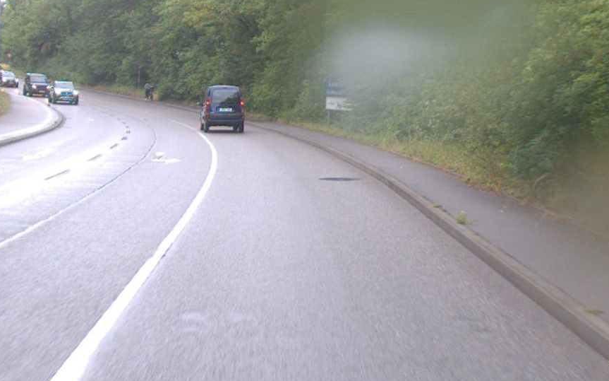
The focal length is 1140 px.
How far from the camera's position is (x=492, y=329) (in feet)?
25.6

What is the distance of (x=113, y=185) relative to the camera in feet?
64.5

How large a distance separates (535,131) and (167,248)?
22.2 ft

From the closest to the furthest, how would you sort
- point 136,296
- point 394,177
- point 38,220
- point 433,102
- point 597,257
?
point 136,296, point 597,257, point 38,220, point 394,177, point 433,102

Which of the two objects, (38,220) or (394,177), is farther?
(394,177)

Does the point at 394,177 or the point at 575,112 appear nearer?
the point at 575,112

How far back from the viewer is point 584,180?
1590cm

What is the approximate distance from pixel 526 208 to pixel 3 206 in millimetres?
6998

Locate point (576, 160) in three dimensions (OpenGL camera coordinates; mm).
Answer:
(3627, 381, -15177)

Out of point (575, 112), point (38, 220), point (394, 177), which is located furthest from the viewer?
point (394, 177)

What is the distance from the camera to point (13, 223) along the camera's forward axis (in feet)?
44.8

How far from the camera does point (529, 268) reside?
963 cm

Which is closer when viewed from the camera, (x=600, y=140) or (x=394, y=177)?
(x=600, y=140)

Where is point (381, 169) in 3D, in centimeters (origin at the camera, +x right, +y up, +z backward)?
(153, 41, -2286)

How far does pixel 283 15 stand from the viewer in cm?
5623

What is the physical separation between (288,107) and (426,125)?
24.2 m

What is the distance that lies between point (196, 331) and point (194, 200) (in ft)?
31.6

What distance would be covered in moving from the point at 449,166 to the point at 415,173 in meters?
1.78

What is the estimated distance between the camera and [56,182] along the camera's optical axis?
19.9 meters

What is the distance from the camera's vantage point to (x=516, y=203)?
50.8 feet

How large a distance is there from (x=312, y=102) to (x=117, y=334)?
45697mm

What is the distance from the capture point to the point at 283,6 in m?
55.3

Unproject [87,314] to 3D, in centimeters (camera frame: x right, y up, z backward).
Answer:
(-152, -82, -812)
